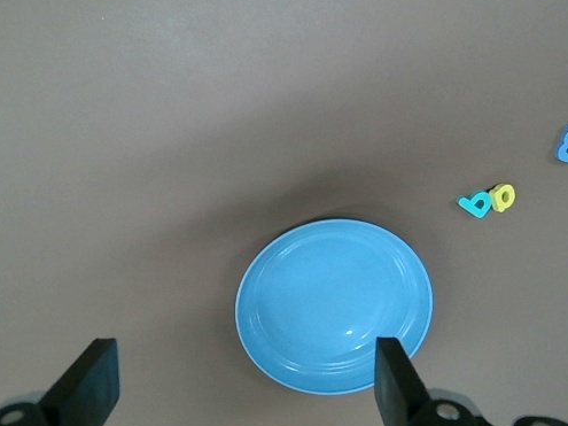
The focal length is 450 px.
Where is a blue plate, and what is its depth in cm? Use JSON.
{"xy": [334, 285], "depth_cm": 45.7}
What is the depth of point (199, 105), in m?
0.408
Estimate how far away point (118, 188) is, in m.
0.426
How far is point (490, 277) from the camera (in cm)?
46.5
